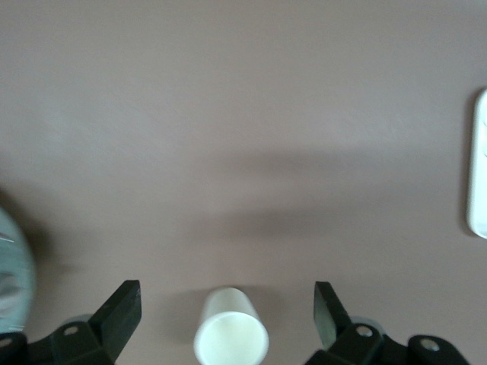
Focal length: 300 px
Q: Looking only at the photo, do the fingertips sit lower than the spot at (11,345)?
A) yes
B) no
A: B
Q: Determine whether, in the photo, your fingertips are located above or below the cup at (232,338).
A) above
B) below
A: A
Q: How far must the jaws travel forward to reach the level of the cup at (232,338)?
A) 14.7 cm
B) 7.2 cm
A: A
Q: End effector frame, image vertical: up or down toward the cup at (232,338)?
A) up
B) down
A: B
